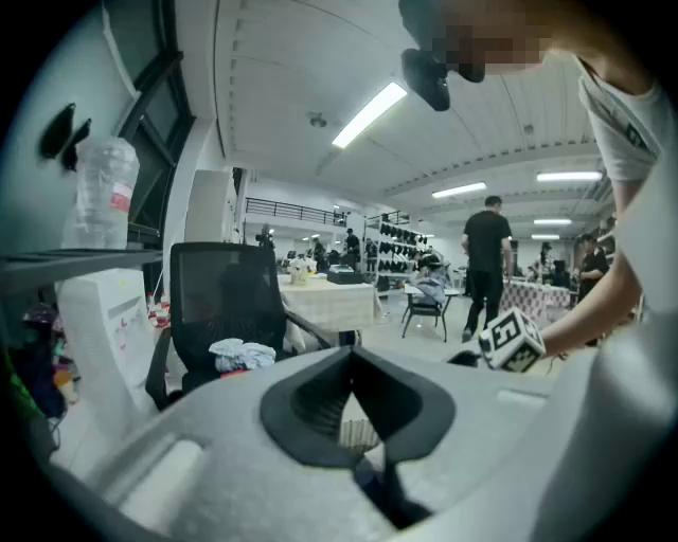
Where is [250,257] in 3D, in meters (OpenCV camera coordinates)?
(-0.470, -0.048, 0.699)

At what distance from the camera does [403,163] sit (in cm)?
273.1

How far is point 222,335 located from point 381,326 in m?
2.020

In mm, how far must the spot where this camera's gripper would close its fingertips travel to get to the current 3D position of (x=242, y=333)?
703

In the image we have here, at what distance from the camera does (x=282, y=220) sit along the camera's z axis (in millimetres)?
5537

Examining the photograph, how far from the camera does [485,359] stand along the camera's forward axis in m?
0.201

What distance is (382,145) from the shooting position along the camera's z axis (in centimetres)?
227.5

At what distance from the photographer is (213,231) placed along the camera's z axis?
1.373 metres

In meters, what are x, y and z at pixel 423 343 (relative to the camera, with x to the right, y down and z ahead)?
(0.893, 0.908, 1.703)

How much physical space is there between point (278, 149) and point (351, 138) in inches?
61.24

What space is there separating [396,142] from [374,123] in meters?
0.549

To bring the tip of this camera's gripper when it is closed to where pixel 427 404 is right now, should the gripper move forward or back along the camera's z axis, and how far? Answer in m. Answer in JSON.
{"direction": "back", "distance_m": 0.061}

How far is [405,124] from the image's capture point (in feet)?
5.677

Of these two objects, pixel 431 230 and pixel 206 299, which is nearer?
pixel 206 299

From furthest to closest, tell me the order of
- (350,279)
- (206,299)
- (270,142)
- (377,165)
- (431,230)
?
1. (431,230)
2. (377,165)
3. (270,142)
4. (350,279)
5. (206,299)

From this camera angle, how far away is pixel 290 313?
0.729 metres

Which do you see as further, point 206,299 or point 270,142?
point 270,142

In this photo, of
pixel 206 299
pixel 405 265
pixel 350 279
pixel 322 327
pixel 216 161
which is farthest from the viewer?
pixel 405 265

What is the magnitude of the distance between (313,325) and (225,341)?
37.2 centimetres

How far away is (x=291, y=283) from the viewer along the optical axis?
39.60 inches

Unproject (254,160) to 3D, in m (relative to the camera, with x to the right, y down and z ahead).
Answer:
(-1.801, -2.074, 2.484)

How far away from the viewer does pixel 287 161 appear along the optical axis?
2777 millimetres

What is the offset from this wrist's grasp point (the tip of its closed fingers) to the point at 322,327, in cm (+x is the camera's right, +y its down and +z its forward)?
(-16.2, 30.9, 81.1)

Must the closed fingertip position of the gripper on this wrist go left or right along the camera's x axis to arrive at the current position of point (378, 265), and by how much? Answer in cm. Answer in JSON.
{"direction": "right", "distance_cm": 68.8}

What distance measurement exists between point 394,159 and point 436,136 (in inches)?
36.85

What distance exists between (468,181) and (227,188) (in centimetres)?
418.6

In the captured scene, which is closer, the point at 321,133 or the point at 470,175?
the point at 321,133
